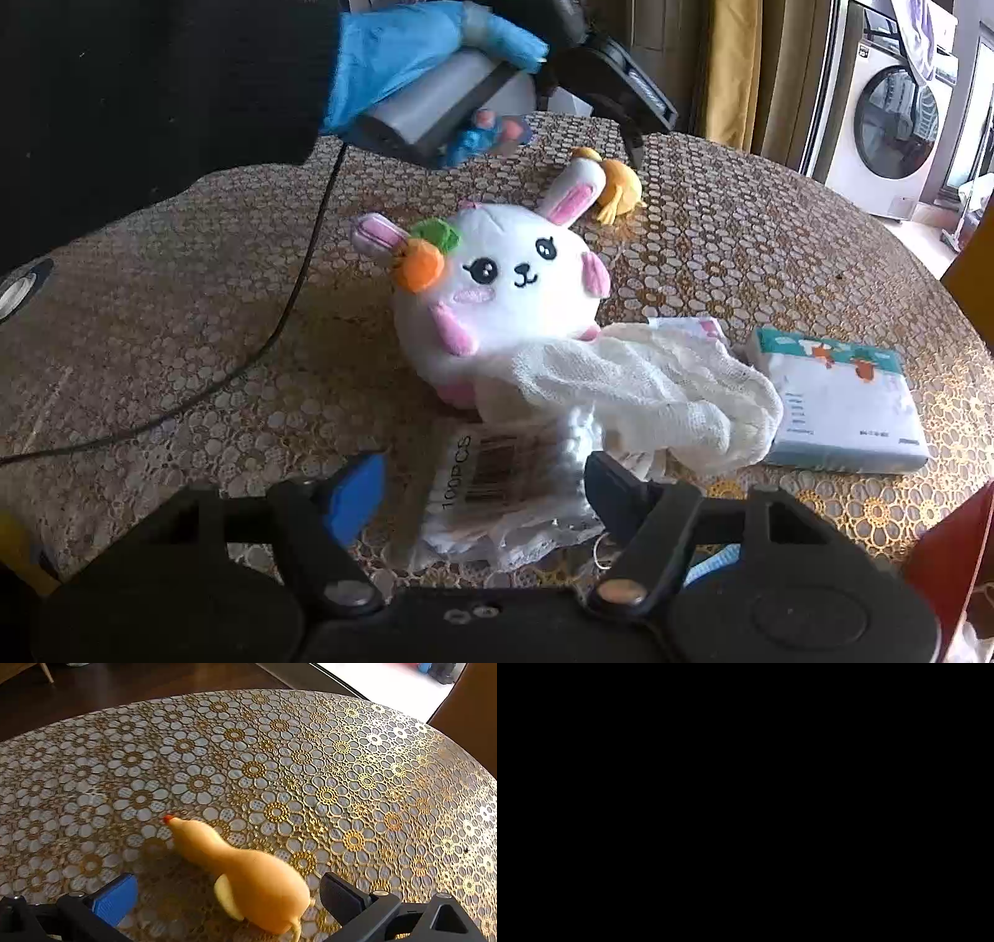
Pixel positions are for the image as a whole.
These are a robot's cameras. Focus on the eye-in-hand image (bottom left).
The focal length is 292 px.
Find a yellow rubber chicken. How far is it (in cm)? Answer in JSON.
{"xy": [251, 874], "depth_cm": 16.9}
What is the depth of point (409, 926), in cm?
7.8
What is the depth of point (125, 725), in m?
0.280
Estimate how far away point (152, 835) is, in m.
0.216
